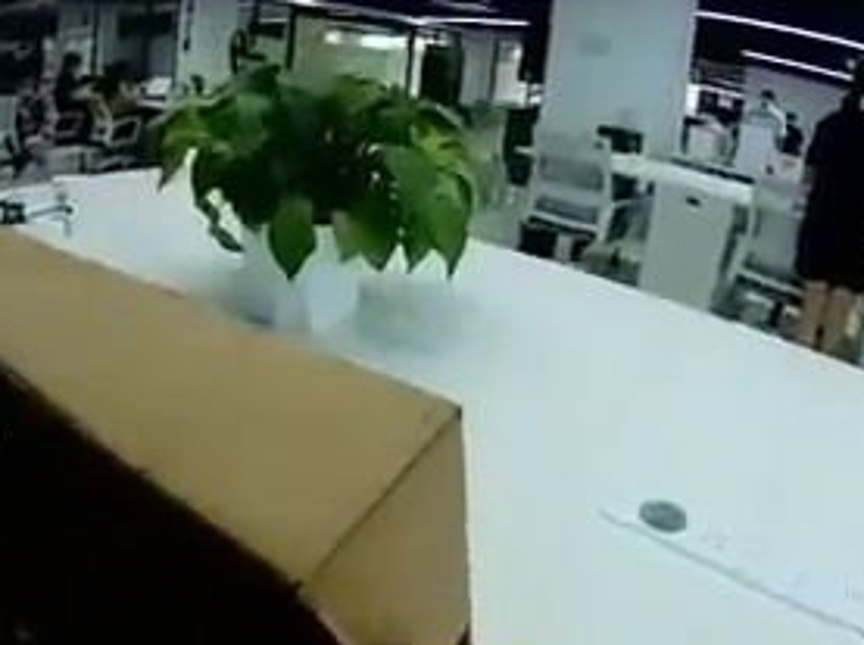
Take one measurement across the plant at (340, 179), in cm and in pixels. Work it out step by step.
True size ~ 34.6 cm
Edges: (160, 151), (475, 200)
Size in the image = sqrt((475 - 160)**2 + (200 - 151)**2) = 319 px
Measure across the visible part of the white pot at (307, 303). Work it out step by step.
True size ~ 13.8 cm
Edges: (241, 280), (360, 280)
Size in the image = 360 - 241 = 119 px
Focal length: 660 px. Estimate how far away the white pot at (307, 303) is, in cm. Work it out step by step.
Distance from the camera = focal length * true size / size in the image = 660 * 13.8 / 119 = 76.5 cm
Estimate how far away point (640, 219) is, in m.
3.171
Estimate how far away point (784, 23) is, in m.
4.561
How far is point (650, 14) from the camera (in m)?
4.757
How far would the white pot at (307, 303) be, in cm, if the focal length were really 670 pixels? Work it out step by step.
Distance from the camera = focal length * true size / size in the image = 670 * 13.8 / 119 = 77.7 cm
